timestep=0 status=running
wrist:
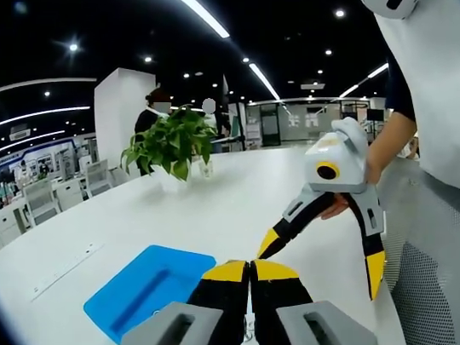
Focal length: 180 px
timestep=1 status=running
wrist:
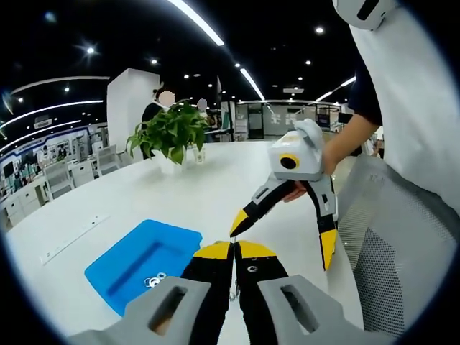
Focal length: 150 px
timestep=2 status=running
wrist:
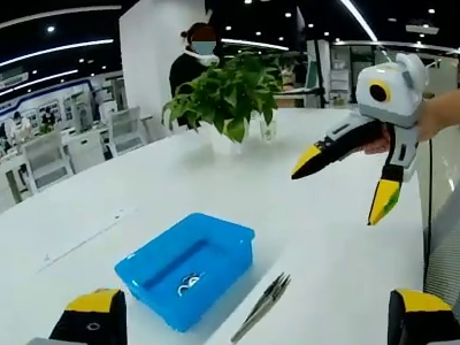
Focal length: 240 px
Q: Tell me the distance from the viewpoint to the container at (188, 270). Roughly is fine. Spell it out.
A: One foot.
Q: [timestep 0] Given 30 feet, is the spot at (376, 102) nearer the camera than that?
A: Yes.
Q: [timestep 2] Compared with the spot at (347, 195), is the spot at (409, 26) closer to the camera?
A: No.
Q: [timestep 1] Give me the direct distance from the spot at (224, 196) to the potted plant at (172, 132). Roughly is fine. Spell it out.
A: One foot.
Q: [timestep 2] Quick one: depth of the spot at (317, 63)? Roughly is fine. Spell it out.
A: Six feet.
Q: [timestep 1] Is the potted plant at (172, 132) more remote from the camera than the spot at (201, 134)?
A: No.
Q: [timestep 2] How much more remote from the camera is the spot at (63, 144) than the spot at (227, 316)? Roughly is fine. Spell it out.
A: Six feet.
